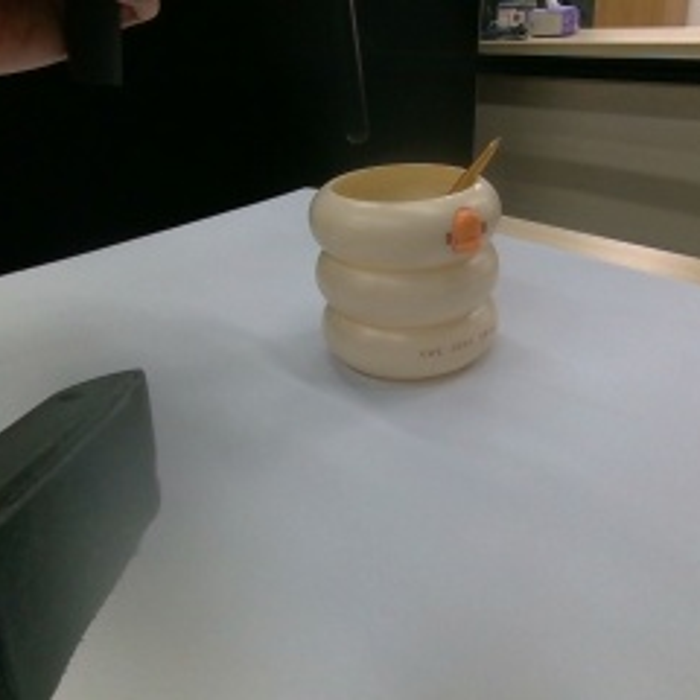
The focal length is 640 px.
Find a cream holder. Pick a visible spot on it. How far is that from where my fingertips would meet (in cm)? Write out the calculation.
Where the fingertips would meet: at (455, 386), depth: about 11.2 cm
Cream holder: at (406, 266), depth: about 31.2 cm
Forward = object depth - fingertip depth = 31.2 - 11.2 = 20.0 cm
Right of the fingertips: about -0.8 cm
Down from the fingertips: about -4.7 cm
Distance = sqrt(forward^2 + right^2 + down^2) = sqrt(20.0^2 + (-0.8)^2 + (-4.7)^2) = 20.6 cm
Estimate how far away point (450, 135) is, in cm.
148.3
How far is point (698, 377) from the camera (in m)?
0.336
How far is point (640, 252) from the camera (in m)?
0.555
